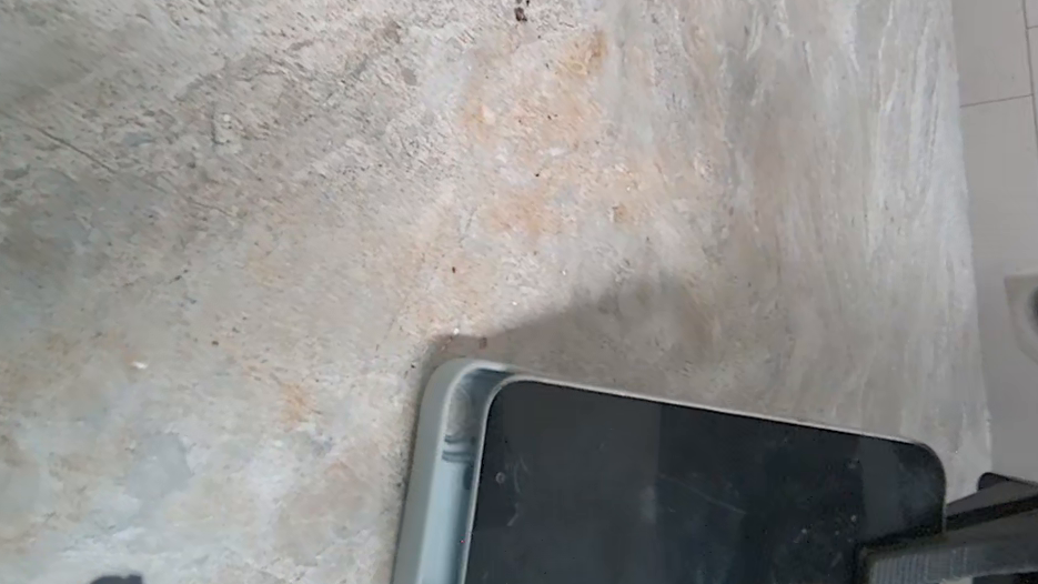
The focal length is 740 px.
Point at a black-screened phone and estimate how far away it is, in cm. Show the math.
Location: (662, 516)
Opposite edges: (474, 504), (855, 559)
Apparent size = √((855 − 474)² + (559 − 504)²) = 385 px
Actual size ≈ 12.3 cm
Depth = focal length × actual size ÷ apparent size = 740 × 12.3 ÷ 385 = 23.6 cm
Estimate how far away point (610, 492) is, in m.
0.226
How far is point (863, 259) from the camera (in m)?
0.476
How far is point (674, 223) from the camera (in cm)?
32.2
